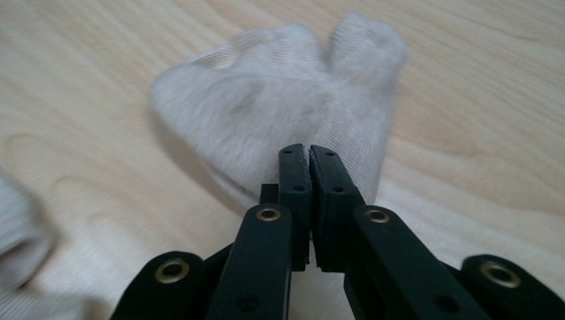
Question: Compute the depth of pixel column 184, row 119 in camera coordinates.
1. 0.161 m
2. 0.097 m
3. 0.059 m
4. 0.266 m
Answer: 2. 0.097 m

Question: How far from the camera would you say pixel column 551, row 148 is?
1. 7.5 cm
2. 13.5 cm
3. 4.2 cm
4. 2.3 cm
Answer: 2. 13.5 cm

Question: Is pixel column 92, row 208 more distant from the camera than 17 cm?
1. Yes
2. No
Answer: 2. No

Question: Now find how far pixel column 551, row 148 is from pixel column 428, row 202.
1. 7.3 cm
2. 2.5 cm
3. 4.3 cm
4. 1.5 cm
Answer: 1. 7.3 cm

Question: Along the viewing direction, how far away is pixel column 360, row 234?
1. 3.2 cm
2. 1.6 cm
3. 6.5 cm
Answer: 3. 6.5 cm

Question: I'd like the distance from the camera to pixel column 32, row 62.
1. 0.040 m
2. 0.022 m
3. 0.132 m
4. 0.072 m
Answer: 3. 0.132 m

